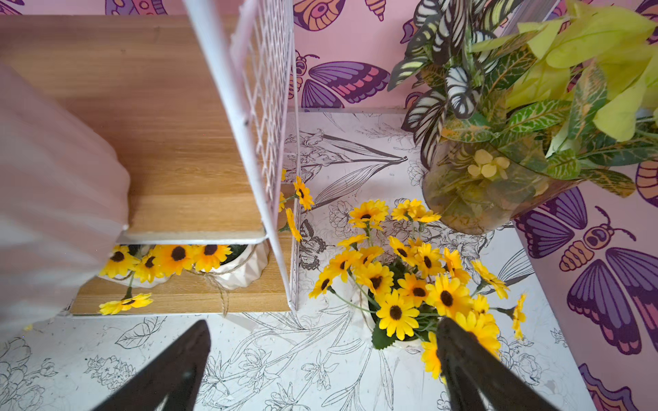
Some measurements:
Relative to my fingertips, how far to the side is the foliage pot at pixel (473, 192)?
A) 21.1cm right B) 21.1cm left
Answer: A)
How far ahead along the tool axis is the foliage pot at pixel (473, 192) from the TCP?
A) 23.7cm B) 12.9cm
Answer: A)
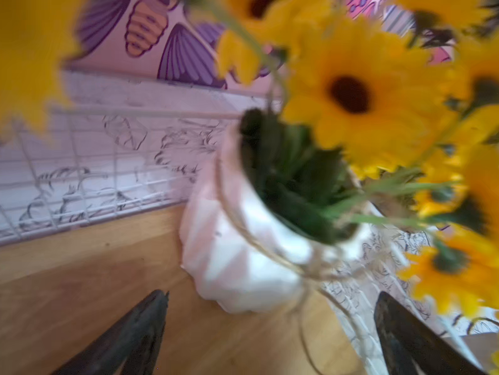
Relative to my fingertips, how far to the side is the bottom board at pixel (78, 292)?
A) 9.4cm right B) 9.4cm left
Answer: B)
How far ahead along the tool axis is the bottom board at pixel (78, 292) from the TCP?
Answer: 0.6cm.
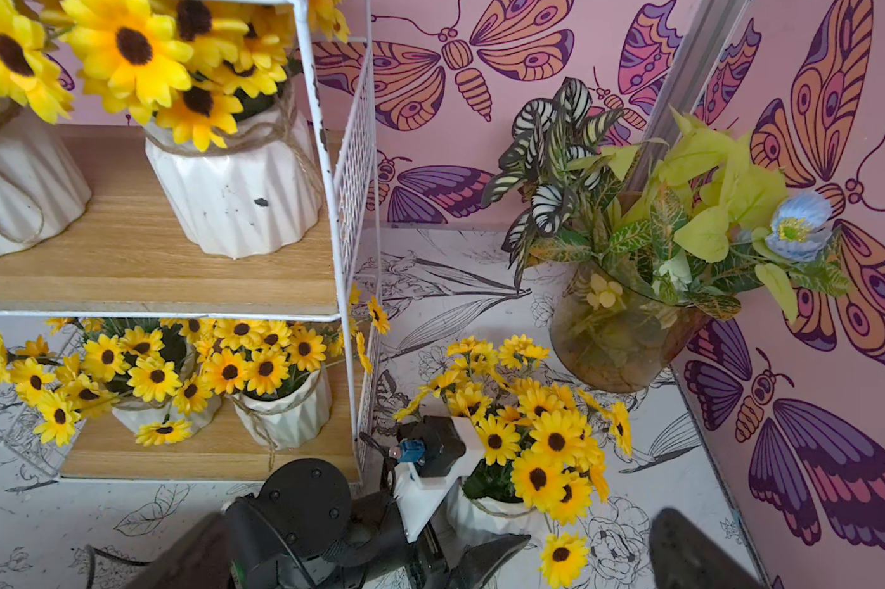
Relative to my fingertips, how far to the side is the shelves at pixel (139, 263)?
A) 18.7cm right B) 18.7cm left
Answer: B)
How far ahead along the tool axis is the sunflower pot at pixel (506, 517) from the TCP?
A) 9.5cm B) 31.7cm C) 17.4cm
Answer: C)
